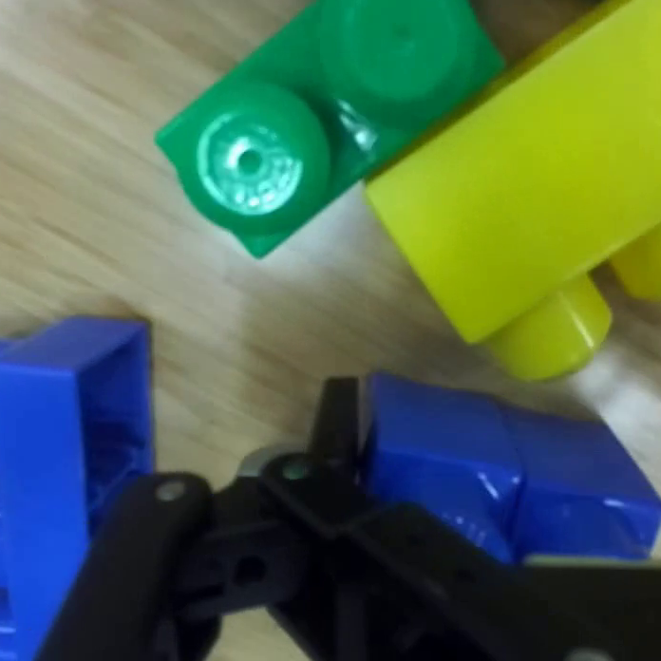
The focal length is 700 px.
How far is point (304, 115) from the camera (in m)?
0.12
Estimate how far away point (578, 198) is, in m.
0.13
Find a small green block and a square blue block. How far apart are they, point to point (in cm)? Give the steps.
Small green block: pixel (331, 110), depth ≈ 12.9 cm
Square blue block: pixel (508, 465), depth ≈ 14.3 cm
Gap in the image plane ≈ 7.7 cm
Depth gap = 14.3 - 12.9 = 1.4 cm
Distance = √(gap in the image plane² + depth gap²) = √(7.7² + 1.4²) = 7.8 cm
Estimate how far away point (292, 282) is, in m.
0.16
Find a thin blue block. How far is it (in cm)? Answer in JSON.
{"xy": [43, 481], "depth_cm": 14.0}
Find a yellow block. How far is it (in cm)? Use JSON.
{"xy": [626, 157], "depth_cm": 12.9}
